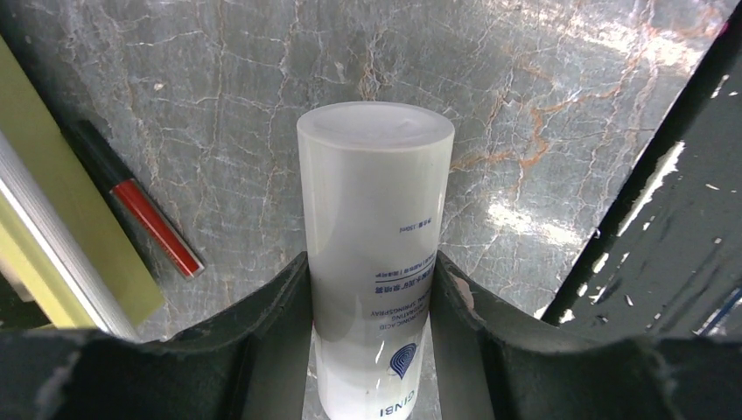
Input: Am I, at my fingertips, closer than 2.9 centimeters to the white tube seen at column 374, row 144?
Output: no
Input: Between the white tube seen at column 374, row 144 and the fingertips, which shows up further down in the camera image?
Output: the fingertips
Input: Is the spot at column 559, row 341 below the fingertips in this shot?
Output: yes
